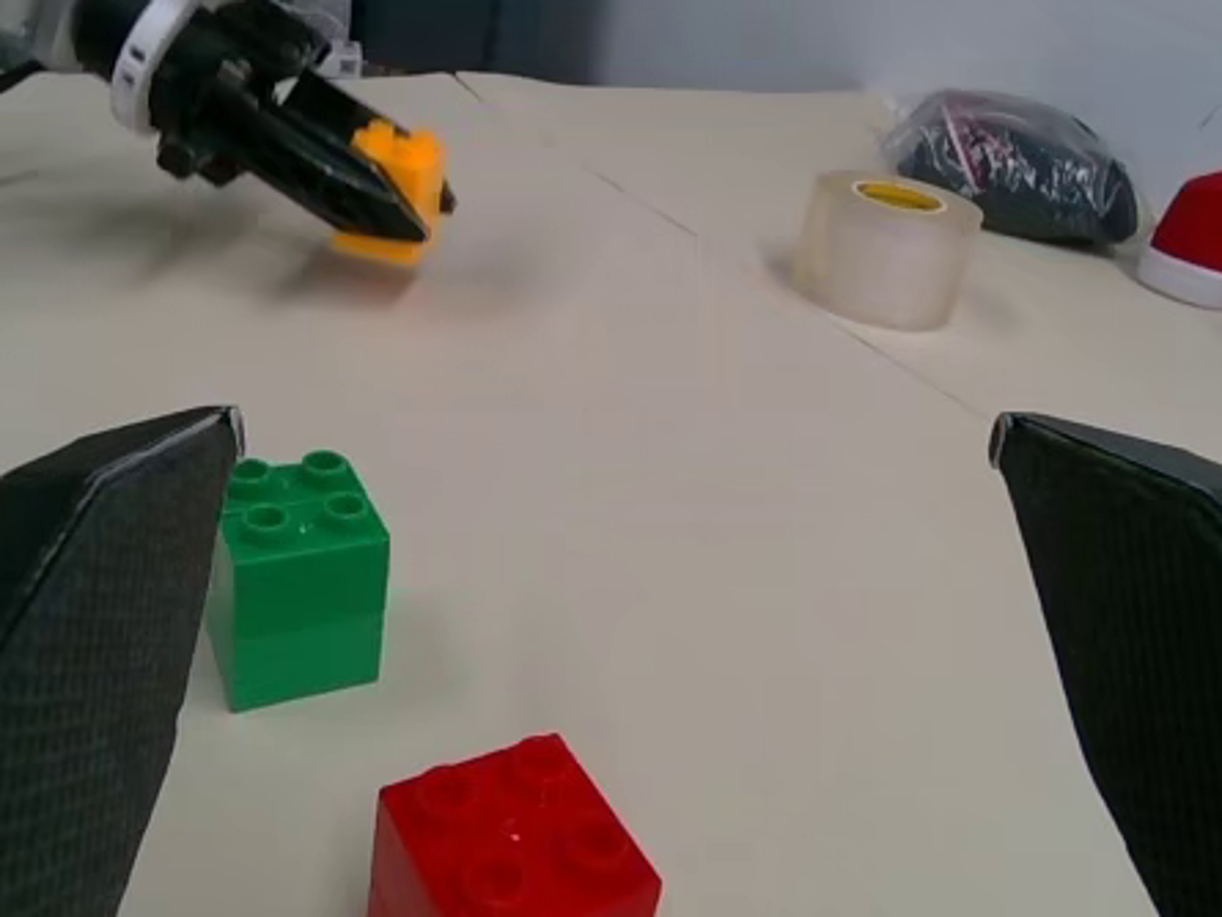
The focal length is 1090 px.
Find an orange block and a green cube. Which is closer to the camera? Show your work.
Orange block: pixel (410, 160), depth ≈ 37.7 cm
Green cube: pixel (300, 594), depth ≈ 20.9 cm
Depths: 20.9 < 37.7
Answer: green cube
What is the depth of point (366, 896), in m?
0.18
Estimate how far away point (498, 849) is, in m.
0.15
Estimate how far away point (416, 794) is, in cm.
15.6
